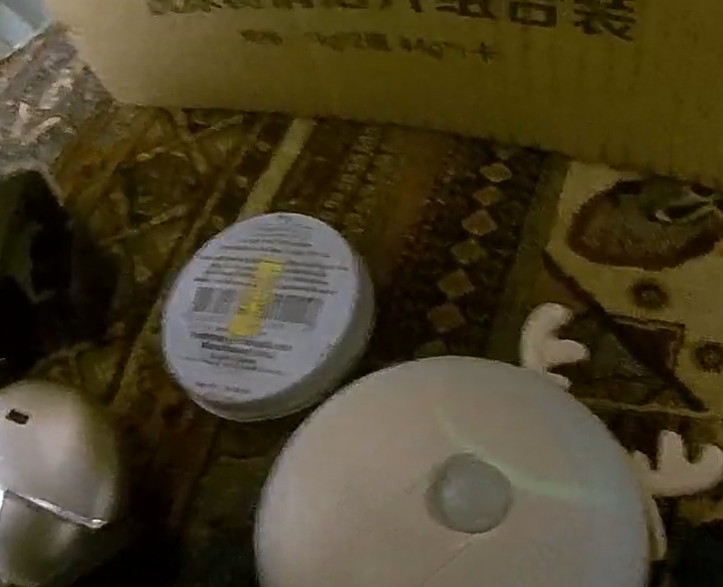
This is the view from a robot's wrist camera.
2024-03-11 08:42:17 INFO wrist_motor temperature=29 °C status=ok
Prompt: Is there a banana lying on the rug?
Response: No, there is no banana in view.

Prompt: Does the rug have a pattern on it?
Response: Yes, the rug is covered in a pattern.

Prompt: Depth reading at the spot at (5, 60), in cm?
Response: approximately 30 centimeters

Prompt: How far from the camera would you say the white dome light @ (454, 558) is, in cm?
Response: approximately 8 centimeters

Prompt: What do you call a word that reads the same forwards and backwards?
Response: It is called a palindrome.

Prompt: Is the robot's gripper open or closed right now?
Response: Can't tell, no gripper in view

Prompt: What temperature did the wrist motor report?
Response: 29 °C

